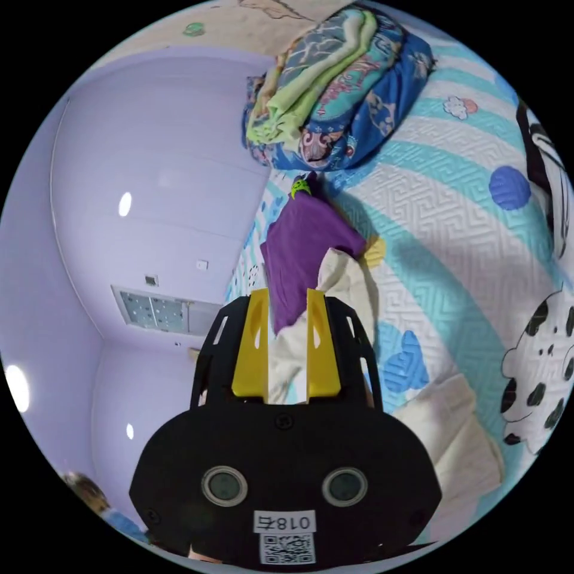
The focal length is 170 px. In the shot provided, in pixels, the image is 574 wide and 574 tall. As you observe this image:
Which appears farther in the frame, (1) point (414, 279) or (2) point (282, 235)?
(2) point (282, 235)

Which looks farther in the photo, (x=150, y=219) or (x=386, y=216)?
(x=150, y=219)

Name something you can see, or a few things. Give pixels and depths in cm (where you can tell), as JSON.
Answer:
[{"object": "pants", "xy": [347, 281], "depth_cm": 24.6}, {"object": "wall", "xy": [155, 179], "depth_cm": 73.6}, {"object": "folded patterned blanket", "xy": [335, 89]}, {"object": "quilt", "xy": [454, 251]}, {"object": "purple garment", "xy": [302, 245], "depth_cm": 29.4}]

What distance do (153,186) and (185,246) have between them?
20.00 inches

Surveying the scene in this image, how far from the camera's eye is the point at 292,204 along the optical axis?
353 mm

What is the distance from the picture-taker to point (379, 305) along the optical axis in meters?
0.21

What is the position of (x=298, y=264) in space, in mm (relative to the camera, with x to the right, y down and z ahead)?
(20, -50, 303)

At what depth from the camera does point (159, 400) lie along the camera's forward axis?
182.3 cm

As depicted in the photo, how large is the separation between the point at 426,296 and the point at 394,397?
0.13 meters

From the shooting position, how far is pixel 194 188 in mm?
864

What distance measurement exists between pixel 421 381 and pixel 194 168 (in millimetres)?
1290

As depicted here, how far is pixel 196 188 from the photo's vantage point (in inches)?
34.16

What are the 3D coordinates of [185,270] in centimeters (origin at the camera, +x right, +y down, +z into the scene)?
(-87.9, -18.7, 130.1)

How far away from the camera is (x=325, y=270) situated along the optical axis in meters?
0.25

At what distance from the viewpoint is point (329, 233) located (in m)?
0.25

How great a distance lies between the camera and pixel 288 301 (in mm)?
340

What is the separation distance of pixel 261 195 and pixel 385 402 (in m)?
1.16

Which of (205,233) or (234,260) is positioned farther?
(234,260)
